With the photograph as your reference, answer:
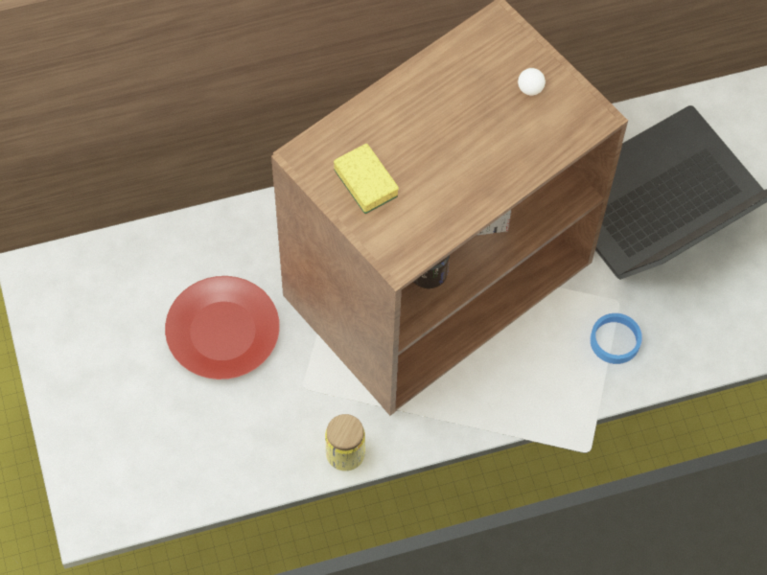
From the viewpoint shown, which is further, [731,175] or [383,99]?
[731,175]

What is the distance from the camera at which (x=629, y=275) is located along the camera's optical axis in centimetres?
326.4

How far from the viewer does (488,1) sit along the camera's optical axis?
3.324 meters

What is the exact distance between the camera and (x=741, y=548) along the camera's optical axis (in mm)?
3157

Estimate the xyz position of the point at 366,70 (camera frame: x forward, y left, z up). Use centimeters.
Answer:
(341.1, 3.2, 41.1)

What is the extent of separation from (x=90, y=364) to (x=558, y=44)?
1103mm

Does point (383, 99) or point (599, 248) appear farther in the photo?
point (599, 248)

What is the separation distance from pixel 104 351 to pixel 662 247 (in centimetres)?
104.1

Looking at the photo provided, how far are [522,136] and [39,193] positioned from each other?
1.060 meters

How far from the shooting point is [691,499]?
9.193ft

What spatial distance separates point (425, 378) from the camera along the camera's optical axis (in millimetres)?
3216

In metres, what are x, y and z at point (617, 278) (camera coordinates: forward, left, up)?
(3.321, -0.432, 0.017)

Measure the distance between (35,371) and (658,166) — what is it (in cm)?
122.0

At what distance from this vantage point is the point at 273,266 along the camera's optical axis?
3.325m

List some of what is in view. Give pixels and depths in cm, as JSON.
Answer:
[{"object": "laptop", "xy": [672, 194], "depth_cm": 339.1}, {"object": "sponge", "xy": [365, 178], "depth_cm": 280.3}]

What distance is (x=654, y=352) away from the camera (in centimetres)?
325.8

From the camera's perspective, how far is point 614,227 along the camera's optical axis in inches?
132.16

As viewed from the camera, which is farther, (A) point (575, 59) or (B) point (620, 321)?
(A) point (575, 59)
